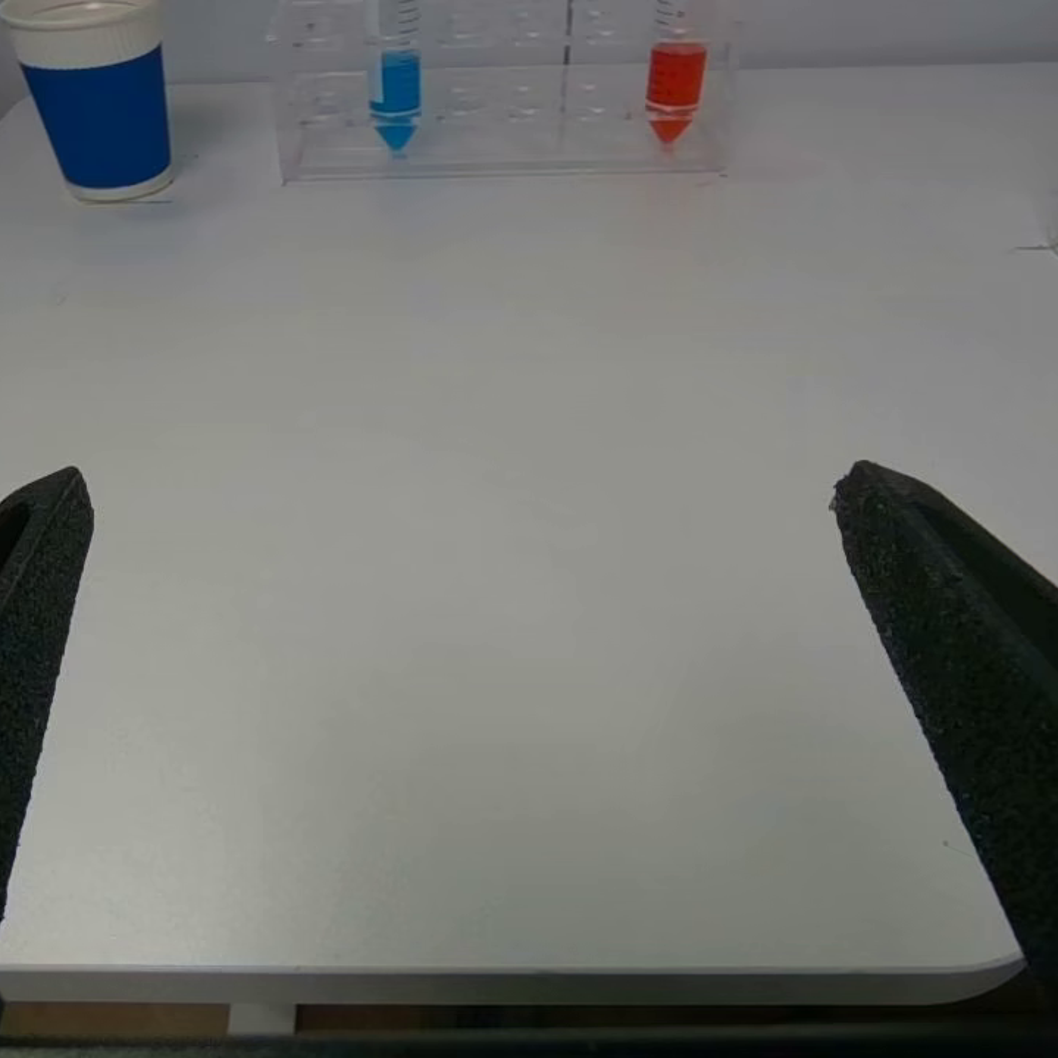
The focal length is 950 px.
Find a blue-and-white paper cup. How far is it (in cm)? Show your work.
Location: (112, 115)
Edge pixels: (37, 102), (164, 92)
Apparent size = sqrt((164 - 37)**2 + (102 - 92)**2) = 127 px
Actual size ~ 6.3 cm
Depth = focal length * actual size / apparent size = 950 * 6.3 / 127 = 47.1 cm
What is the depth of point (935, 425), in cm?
33.6
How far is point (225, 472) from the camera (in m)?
0.332
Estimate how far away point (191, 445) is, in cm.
34.5
